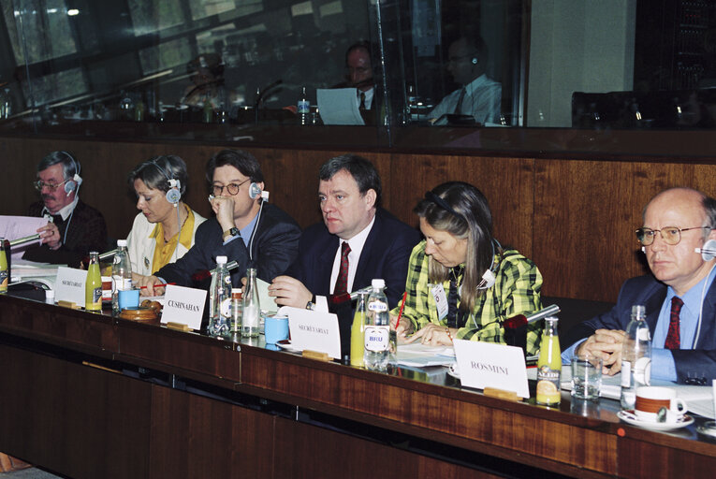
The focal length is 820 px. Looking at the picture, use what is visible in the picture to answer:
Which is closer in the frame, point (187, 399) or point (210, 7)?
point (187, 399)

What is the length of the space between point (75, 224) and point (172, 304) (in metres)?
1.95

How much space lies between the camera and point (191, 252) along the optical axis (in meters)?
3.61

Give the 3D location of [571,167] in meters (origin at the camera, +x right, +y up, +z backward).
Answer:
(0.88, 0.29, -3.38)

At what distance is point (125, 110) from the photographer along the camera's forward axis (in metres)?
5.96

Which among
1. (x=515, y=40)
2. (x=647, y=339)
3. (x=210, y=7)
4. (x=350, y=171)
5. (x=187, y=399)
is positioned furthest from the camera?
(x=210, y=7)

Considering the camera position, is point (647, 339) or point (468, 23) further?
point (468, 23)

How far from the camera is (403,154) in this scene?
3.98m

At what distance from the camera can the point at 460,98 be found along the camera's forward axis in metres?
4.07

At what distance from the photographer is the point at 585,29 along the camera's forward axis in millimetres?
3797

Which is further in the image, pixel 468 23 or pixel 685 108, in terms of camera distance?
pixel 468 23

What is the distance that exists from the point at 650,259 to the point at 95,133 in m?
4.44

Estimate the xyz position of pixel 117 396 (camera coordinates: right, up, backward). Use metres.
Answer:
(-0.81, -0.53, -2.77)

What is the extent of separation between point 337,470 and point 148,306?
3.40 feet

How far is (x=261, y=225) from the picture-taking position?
3.56 m

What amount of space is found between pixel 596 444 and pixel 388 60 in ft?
9.64

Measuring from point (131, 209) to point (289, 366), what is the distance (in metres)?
3.39

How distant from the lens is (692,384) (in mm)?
2070

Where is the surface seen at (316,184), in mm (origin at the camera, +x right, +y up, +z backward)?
(-216, 287, -4305)

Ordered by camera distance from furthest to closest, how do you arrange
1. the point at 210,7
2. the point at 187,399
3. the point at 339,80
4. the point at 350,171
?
the point at 210,7 > the point at 339,80 > the point at 350,171 > the point at 187,399

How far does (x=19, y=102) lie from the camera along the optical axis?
6289mm

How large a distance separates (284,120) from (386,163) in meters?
0.99

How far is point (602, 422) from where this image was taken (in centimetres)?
170
